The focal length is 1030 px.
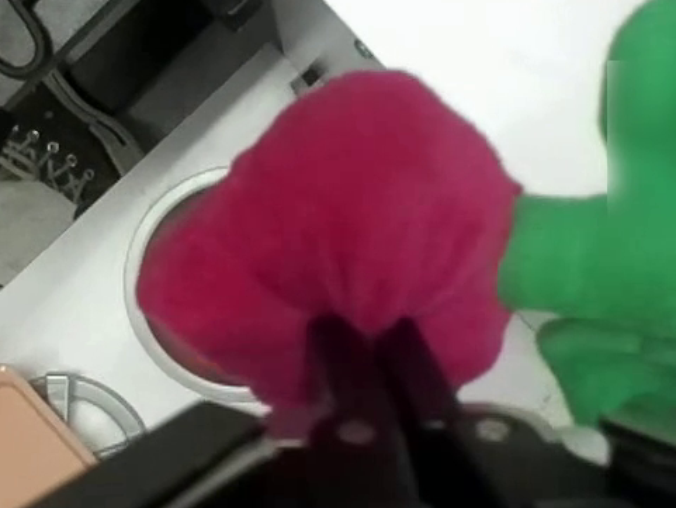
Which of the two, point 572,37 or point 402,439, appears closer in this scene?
point 402,439

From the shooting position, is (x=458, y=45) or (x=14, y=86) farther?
(x=14, y=86)

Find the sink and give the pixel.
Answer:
(141, 303)

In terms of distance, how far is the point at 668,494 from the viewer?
120mm

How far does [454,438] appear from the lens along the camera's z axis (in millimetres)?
129

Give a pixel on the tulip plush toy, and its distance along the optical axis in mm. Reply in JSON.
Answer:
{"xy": [370, 201], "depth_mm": 163}

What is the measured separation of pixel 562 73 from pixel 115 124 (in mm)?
728

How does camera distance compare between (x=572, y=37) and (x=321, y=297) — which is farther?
(x=572, y=37)

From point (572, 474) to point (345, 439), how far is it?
0.087ft

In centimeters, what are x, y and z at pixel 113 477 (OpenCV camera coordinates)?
(-2.5, 2.5, 11.3)

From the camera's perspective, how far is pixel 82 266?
701mm

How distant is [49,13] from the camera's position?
452mm

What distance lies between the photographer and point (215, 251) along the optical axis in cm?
17.1

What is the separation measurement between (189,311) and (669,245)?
74mm

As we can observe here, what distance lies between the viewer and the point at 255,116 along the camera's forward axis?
0.679m

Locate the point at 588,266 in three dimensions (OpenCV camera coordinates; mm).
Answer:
(38, 2, 165)

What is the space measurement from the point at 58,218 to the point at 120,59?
22.8 cm

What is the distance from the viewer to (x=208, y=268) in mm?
169

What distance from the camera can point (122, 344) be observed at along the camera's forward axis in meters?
0.708
